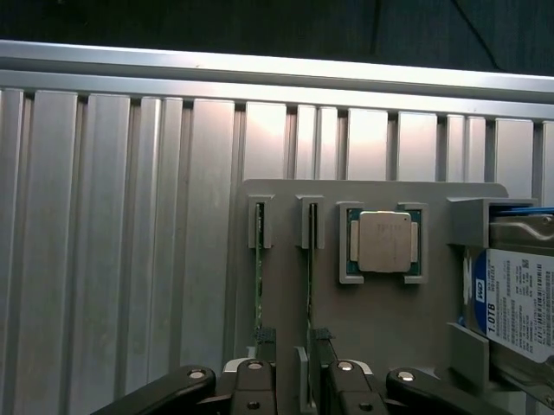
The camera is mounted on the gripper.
<question>how far away is the ram at (308,285) from point (307,106)
(a) 277 mm
(b) 136 mm
(c) 194 mm
(d) 395 mm</question>
<answer>(b)</answer>
<question>I'm checking: the square silver processor at (385,242) further than 200 mm from the camera?
(a) Yes
(b) No</question>
<answer>(a)</answer>
<question>Is it point (528,124) or point (487,236) that's closer to the camera?
(a) point (528,124)
(b) point (487,236)</question>
<answer>(b)</answer>
<question>Could you estimate how far point (307,106) is from the camera?
(a) 139 mm
(b) 265 mm
(c) 73 mm
(d) 38 mm</question>
<answer>(b)</answer>
